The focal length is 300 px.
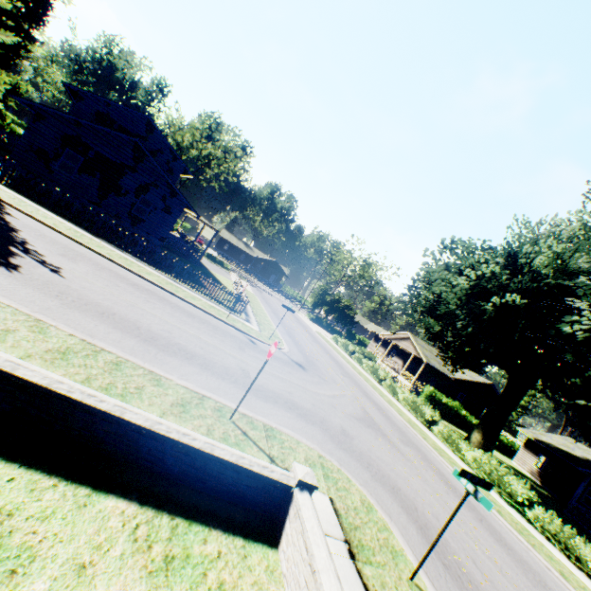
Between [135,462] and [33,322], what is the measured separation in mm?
4237

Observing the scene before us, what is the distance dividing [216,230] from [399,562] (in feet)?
97.7

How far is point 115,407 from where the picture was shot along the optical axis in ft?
15.1

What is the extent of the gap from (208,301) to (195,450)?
14.7m

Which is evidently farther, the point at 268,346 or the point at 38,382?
the point at 268,346

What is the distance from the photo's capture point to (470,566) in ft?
26.6

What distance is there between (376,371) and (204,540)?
27997mm

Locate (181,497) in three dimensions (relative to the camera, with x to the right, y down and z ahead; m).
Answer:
(-1.80, 3.18, 4.78)

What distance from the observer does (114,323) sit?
9.04 meters

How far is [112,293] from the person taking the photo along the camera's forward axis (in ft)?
36.6

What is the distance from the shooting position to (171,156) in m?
31.6

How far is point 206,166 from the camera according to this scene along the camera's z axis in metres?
60.0

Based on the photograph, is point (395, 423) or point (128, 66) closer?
point (395, 423)

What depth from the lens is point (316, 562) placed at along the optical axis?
4206 mm

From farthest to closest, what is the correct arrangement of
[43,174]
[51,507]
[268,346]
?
[43,174] > [268,346] > [51,507]

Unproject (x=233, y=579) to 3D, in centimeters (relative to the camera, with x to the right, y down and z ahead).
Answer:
(-85, 388, 416)

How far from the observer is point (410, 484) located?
35.8 feet

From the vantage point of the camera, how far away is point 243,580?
4.23 meters

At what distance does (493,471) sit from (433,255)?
600 inches

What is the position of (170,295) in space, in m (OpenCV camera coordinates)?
(-6.40, 0.03, 15.42)

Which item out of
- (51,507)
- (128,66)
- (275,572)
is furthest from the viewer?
(128,66)

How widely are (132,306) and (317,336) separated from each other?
28.0 m

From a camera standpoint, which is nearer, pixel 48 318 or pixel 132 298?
pixel 48 318
